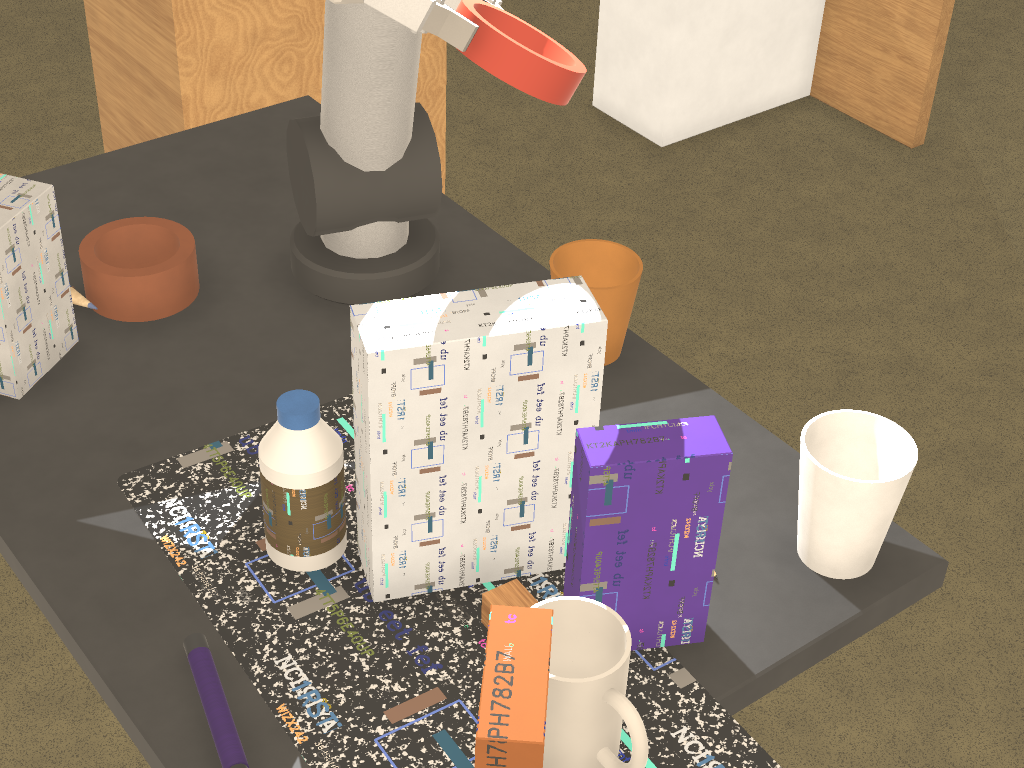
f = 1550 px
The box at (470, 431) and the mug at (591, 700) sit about 20.4 cm from each other.
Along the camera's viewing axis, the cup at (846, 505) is 109.6 cm out.
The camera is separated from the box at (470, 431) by 104.2 cm.
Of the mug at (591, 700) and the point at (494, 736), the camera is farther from the mug at (591, 700).
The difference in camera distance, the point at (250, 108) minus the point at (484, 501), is 123.8 cm.
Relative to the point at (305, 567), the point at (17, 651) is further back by 75.2 cm.
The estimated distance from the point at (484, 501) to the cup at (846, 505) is 25.7 cm.
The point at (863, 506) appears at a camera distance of 109.5 cm.
